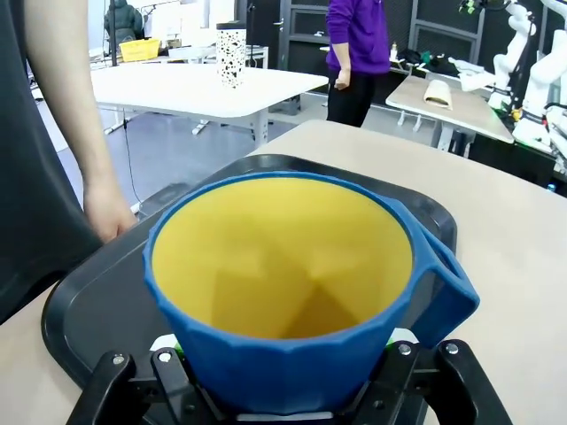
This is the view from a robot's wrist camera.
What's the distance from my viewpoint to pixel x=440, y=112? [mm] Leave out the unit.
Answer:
1229
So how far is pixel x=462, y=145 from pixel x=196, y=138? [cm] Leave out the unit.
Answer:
224.7
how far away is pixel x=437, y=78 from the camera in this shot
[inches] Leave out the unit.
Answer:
105.3
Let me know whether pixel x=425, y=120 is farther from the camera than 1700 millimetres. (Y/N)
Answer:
Y
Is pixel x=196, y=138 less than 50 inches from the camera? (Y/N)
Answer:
N
